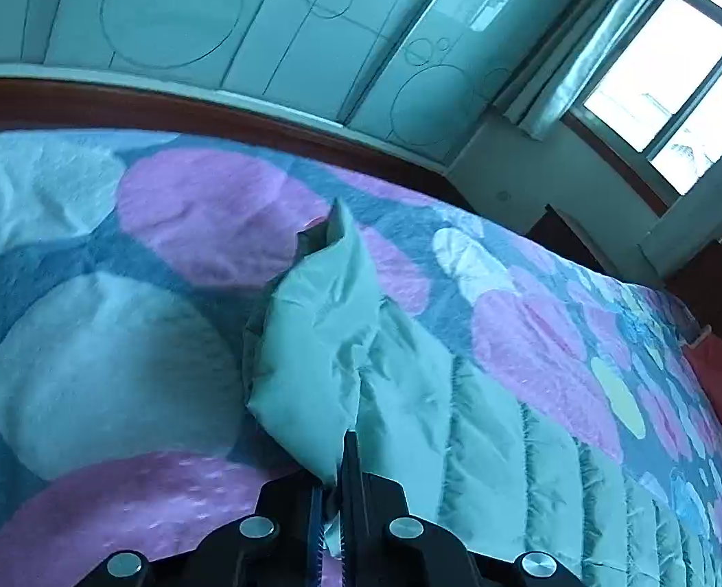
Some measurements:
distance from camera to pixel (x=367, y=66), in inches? Pixel (x=367, y=66) sits about 67.1 inches away.
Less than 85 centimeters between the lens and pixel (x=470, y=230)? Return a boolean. True
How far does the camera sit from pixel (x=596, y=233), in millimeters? About 1757 millimeters from the camera.
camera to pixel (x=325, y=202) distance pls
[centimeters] 26.2 centimeters from the camera.
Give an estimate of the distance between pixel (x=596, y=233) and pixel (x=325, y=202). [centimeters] That's roughly 189.0 centimeters.
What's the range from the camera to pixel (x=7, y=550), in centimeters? I'd say 6.3 centimeters.
